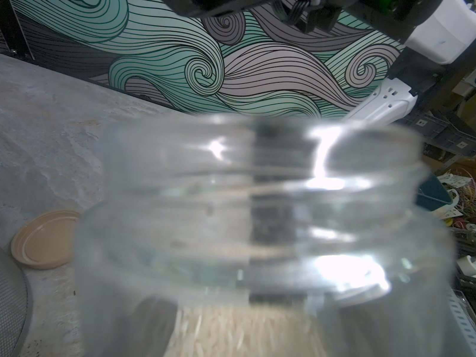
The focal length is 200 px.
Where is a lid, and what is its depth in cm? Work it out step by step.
Location: (42, 243)
Edges: (38, 268), (48, 212)
Span in the image = √((48 - 38)² + (268 - 212)²) = 57 px
Physical span ≈ 8.4 cm
Distance from the camera = focal length × physical span / span in the image = 200 × 8.4 / 57 = 29.5 cm
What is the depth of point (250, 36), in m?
0.529
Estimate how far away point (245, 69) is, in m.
0.582
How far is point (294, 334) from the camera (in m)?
0.069
